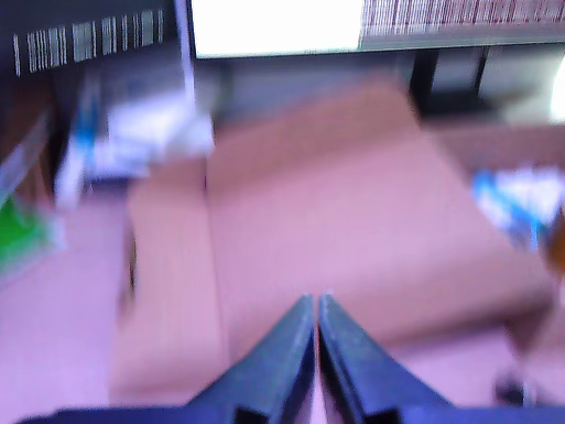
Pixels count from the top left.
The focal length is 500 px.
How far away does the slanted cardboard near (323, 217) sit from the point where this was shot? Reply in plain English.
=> 15.1 in or so.
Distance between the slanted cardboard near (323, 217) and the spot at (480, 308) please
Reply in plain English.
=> Close to 5.4 in.
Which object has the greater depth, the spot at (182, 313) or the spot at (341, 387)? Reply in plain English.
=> The spot at (182, 313), it's more distant.
